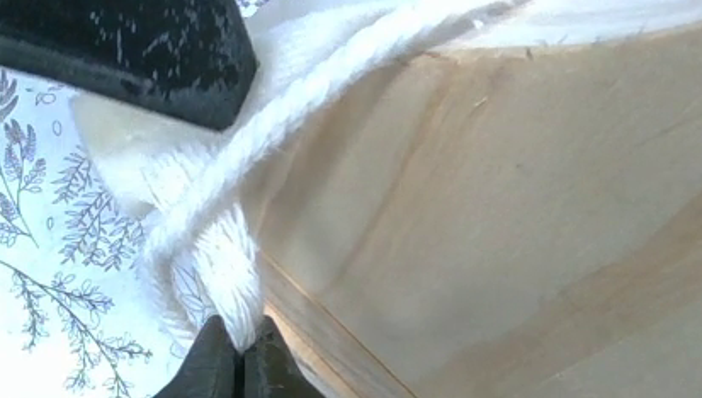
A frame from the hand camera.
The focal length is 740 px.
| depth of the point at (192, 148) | 4.8 in. |
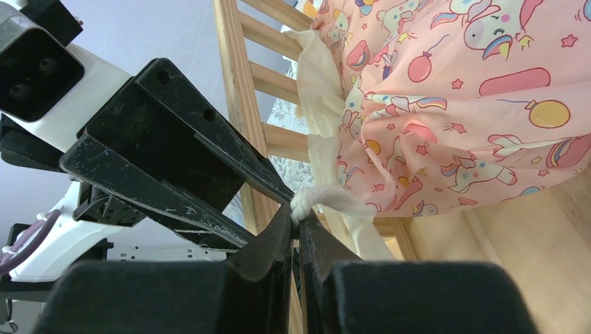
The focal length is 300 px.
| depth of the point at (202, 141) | 7.0 in. |
